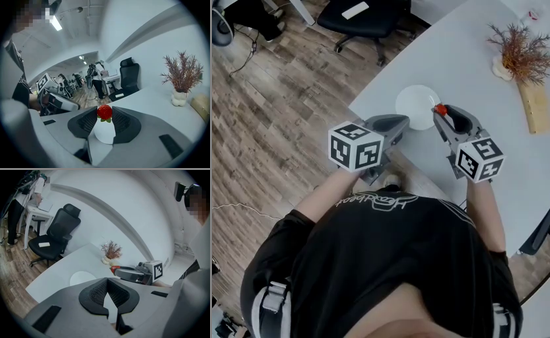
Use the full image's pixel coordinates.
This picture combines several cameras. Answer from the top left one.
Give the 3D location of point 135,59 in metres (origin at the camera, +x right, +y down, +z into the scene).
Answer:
(0.604, -0.476, 0.830)

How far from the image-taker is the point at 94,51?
2231 millimetres

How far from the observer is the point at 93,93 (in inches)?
101.82

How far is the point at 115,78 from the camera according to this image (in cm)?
150.5

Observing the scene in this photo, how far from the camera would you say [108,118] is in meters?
0.095

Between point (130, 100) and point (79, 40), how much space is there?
318.7cm

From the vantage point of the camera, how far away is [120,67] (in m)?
1.207

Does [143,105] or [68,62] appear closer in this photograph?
[143,105]

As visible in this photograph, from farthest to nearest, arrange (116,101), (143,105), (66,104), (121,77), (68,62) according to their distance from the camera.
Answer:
(68,62) → (121,77) → (116,101) → (143,105) → (66,104)

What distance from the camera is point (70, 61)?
3.674 metres

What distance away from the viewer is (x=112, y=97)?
988 mm

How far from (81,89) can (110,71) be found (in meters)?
3.373

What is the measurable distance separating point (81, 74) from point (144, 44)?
15.327ft

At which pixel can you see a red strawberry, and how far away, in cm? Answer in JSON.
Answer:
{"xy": [104, 112], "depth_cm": 9.9}

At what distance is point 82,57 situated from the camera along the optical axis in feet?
12.498

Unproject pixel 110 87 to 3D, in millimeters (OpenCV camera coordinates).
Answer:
(286, 202, 2610)

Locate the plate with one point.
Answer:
(104,132)

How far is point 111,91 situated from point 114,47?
68.17 inches

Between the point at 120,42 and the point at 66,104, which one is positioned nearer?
the point at 66,104
